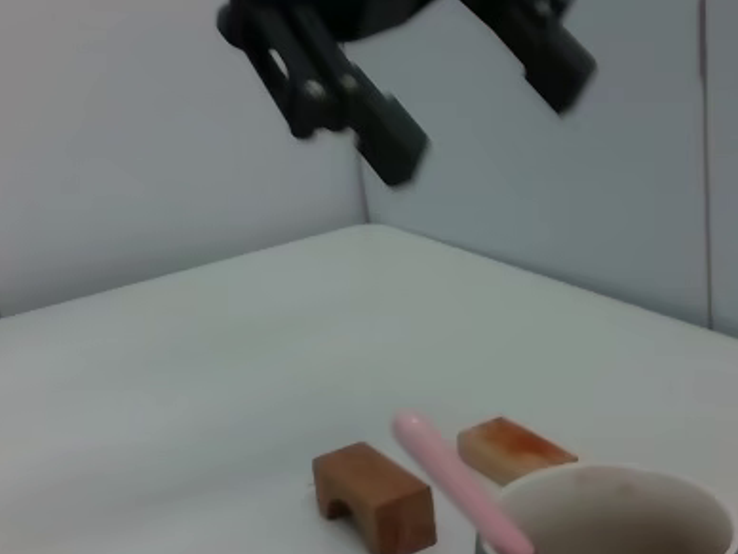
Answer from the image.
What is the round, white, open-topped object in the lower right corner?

It looks like a white cup or similar round container.

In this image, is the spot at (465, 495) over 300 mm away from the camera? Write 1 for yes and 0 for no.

1

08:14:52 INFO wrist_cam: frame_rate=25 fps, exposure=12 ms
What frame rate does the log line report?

25 fps

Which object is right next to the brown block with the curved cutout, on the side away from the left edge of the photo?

A pink rod-like handle is just to the right of the brown block.

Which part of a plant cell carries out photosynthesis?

The chloroplast

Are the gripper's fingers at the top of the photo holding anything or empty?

The gripper's fingers are empty.

